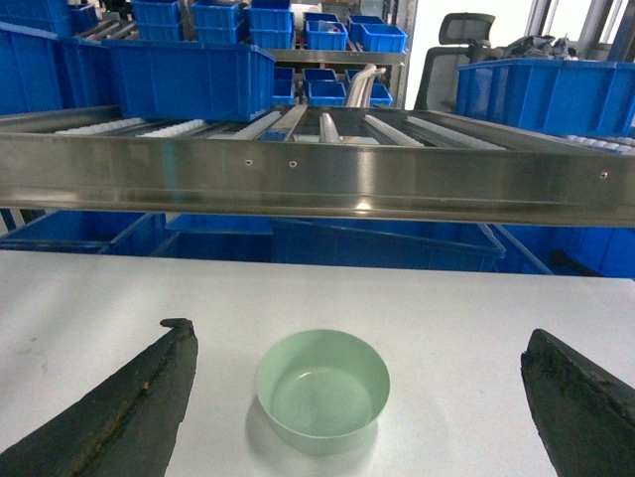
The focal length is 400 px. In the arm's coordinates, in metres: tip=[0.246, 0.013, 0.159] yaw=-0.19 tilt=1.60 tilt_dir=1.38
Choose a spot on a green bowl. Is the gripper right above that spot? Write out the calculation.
Green bowl: pixel (323, 390)
Spot straight below the gripper: below the image
Error right in the image ≈ -0.007 m
Error up in the image ≈ 0.206 m
Image right, in the arm's axes = (cos(yaw), sin(yaw)) = (cos(-0.19), sin(-0.19)) = (0.982, -0.189)
Image up, in the arm's axes = (-sin(yaw), cos(yaw)) = (0.189, 0.982)
Move = error right · image right + error up · image up = -0.007 · (0.982, -0.189) + 0.206 · (0.189, 0.982) = (0.032, 0.204) m
Goal = tip + move = (0.246, 0.013) + (0.032, 0.204) = (0.278, 0.217) m
Length of the move = √(0.032² + 0.204²) = 0.206 m
Lined up (within 0.02 m)? 0.206 ≥ 0.02, so no
